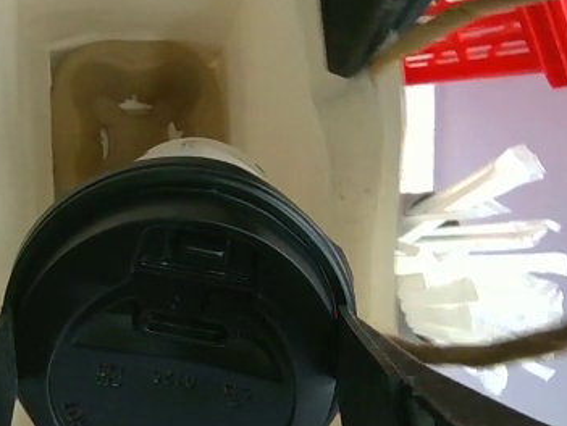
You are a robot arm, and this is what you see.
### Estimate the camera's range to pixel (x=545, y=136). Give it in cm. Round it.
about 72 centimeters

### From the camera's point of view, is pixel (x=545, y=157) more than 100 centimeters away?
nope

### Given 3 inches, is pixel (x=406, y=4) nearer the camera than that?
nope

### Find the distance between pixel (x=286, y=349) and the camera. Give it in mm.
about 143 millimeters

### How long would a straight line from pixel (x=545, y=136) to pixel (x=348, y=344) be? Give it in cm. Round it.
about 64 centimeters

